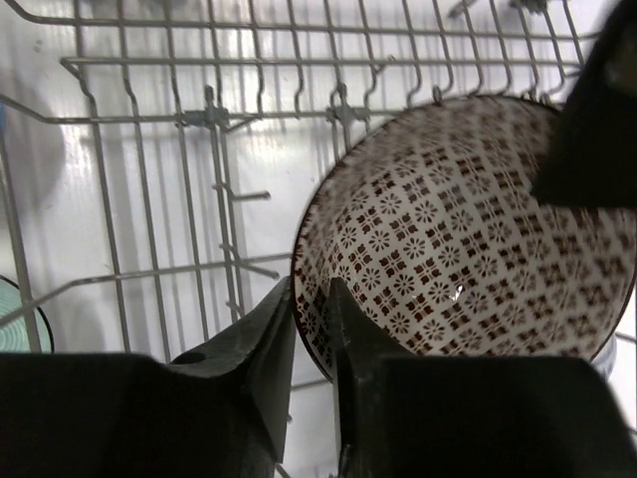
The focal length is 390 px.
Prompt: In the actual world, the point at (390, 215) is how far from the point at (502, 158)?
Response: 4.9 cm

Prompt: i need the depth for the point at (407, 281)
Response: 17.8 cm

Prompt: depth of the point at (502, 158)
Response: 14.8 cm

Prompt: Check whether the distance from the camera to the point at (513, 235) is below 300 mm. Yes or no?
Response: yes

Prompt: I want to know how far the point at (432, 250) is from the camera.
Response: 17.8 cm

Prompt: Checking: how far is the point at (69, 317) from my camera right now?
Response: 29.0 cm

